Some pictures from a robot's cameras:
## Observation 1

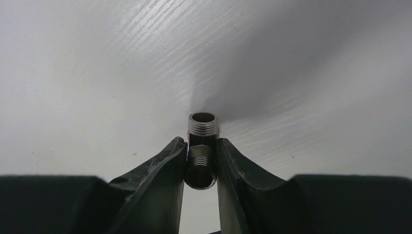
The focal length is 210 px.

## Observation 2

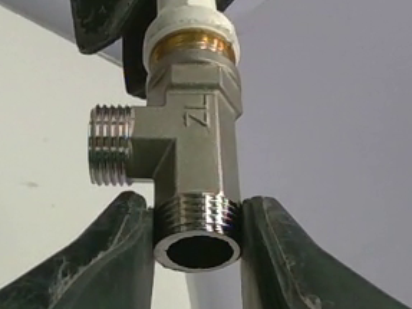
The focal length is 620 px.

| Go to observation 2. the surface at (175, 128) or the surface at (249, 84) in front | surface at (175, 128) |
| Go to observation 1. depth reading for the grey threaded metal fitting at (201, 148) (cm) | 13 |
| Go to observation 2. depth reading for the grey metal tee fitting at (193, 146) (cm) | 15 |
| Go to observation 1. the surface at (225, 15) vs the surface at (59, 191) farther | surface at (225, 15) |
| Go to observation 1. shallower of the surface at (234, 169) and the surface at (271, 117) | surface at (234, 169) |
